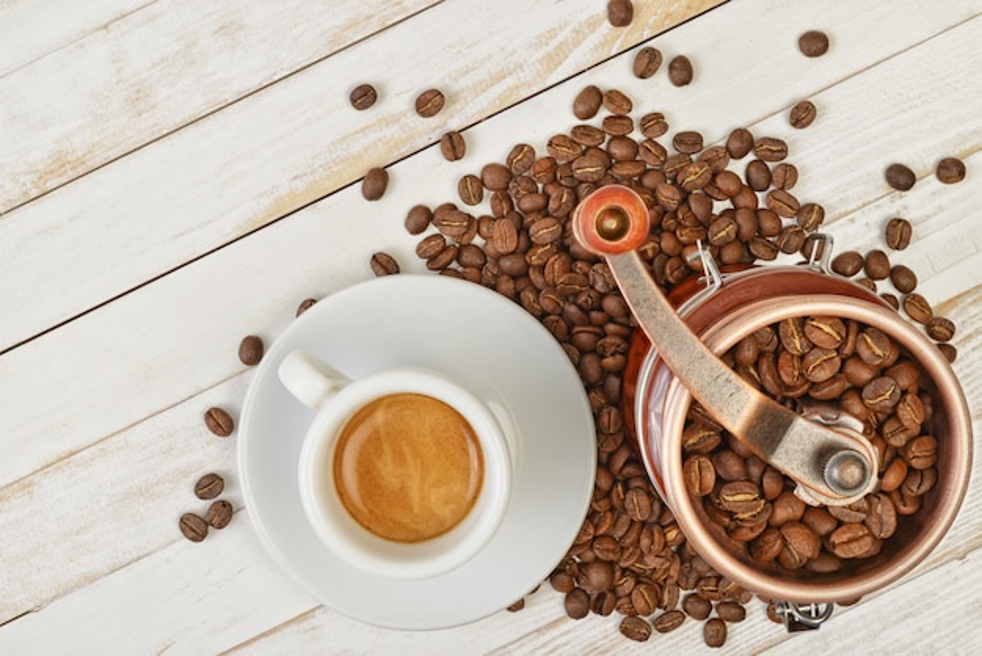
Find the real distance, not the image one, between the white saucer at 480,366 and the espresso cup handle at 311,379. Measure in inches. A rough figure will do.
They're about 3 in apart.
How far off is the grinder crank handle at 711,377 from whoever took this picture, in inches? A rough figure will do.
I'd say 16 in.
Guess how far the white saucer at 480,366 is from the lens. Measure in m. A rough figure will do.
0.51 m, roughly.
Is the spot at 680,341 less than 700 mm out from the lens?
yes
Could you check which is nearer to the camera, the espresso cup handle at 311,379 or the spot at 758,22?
The espresso cup handle at 311,379 is nearer the lens.
